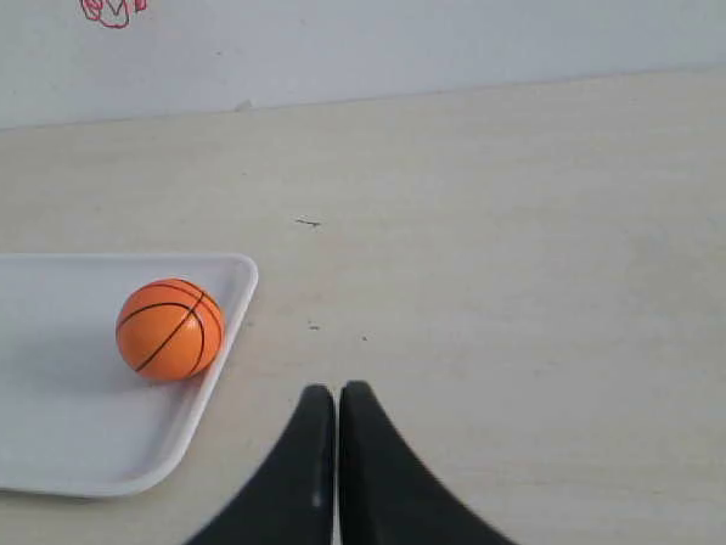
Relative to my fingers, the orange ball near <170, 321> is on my left.
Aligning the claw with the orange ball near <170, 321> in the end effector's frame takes 3.4 inches to the left and 2.7 inches down.
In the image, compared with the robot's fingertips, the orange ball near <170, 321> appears higher.
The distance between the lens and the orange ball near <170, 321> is 12.8 inches.
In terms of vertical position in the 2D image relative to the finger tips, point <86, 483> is further down.
